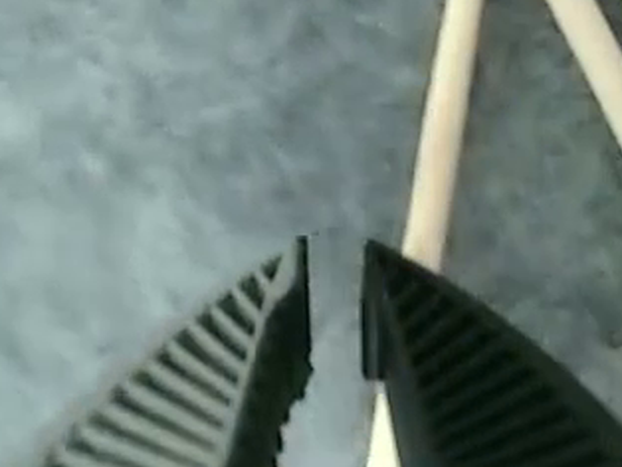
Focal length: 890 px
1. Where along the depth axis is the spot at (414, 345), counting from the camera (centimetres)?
Roughly 10.7 centimetres.
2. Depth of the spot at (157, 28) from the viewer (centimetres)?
Roughly 13.4 centimetres.
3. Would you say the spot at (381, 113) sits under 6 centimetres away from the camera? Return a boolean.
False
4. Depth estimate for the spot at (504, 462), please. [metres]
Roughly 0.090 metres.
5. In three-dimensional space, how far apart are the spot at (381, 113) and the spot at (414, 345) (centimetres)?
Roughly 4.0 centimetres.
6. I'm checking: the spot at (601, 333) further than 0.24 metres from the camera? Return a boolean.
False
